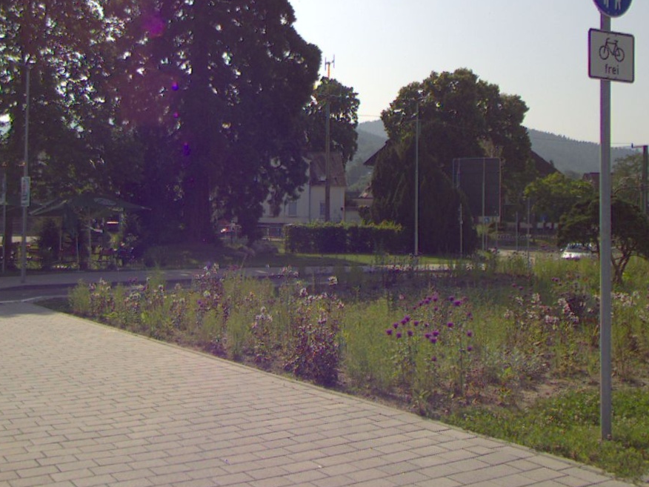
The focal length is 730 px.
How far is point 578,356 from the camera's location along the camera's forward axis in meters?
8.64

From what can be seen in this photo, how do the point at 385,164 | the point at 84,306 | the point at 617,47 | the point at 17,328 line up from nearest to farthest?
the point at 617,47 → the point at 17,328 → the point at 84,306 → the point at 385,164

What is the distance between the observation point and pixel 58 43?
3167 centimetres

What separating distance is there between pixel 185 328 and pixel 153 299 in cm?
211

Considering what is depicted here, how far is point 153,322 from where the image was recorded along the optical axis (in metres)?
11.2

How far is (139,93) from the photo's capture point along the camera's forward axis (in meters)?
38.6

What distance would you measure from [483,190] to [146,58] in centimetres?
2743

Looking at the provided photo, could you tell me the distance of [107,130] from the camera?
26621 mm

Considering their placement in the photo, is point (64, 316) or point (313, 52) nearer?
point (64, 316)

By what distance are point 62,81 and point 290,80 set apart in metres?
14.9

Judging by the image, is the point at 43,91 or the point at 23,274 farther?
the point at 43,91

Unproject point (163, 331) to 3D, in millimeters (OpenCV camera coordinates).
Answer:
(-2232, 1176, 9930)

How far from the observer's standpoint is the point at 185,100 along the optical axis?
37328 millimetres

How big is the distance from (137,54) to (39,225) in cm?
1073

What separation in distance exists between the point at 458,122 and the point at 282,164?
42.3m

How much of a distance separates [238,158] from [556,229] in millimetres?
23828

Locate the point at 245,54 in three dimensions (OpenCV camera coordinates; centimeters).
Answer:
(-436, -998, 3950)

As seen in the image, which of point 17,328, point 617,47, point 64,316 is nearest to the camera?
point 617,47

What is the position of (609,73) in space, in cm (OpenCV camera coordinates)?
(184, -108, 515)

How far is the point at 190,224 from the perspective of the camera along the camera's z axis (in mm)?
40581

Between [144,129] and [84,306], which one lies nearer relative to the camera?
[84,306]

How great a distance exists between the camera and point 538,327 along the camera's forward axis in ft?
32.4

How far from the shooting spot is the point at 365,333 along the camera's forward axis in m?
7.67
